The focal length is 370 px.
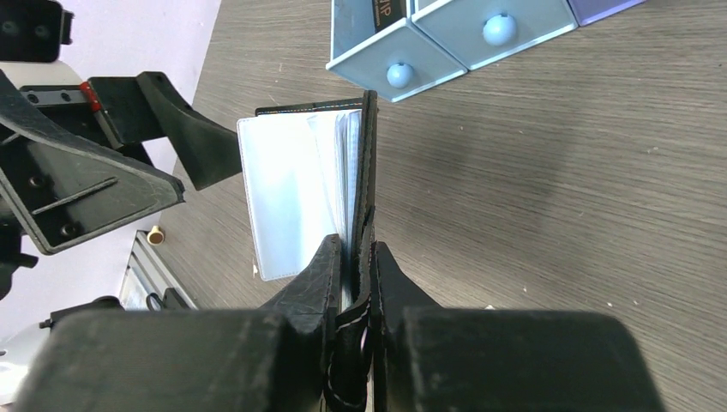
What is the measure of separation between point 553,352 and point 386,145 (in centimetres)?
29.5

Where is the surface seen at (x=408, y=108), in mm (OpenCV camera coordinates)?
(36, -82, 310)

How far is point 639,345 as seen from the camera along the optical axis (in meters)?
0.03

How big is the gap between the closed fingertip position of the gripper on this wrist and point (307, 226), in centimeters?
5.9

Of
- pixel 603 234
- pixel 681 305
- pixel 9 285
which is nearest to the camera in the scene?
pixel 681 305

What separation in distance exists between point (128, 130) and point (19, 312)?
0.59 metres

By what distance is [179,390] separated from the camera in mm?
30

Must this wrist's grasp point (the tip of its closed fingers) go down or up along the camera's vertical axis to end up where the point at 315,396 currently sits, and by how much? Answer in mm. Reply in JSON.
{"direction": "down", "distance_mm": 18}

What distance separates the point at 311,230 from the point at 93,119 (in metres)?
0.18

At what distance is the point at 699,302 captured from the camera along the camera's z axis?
0.17m

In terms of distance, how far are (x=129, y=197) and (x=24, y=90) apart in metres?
0.11

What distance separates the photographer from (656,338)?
0.18 m

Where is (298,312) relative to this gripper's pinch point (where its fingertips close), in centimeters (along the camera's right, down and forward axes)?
(-1.1, 0.5, -7.3)

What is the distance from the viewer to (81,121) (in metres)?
0.25

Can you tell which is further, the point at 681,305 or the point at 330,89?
the point at 330,89

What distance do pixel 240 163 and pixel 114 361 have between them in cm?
26.6

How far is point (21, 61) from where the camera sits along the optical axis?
0.773ft

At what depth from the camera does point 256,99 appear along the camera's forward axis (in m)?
0.48

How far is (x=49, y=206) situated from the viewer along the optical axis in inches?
7.58

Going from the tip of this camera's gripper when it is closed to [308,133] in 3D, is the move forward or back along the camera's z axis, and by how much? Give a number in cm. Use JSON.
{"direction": "forward", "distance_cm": 3.2}

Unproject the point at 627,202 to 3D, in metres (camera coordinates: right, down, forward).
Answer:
(0.142, -0.002, 0.200)

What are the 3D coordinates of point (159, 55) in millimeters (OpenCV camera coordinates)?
(-348, -257, 622)

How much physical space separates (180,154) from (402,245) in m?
0.19

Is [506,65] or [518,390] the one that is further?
[506,65]

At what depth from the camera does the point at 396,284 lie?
0.10 m

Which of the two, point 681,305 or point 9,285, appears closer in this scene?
point 681,305

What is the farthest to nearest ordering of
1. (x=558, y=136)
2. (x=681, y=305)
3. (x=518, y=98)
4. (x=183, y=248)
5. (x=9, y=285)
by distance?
(x=183, y=248) > (x=9, y=285) > (x=518, y=98) > (x=558, y=136) > (x=681, y=305)
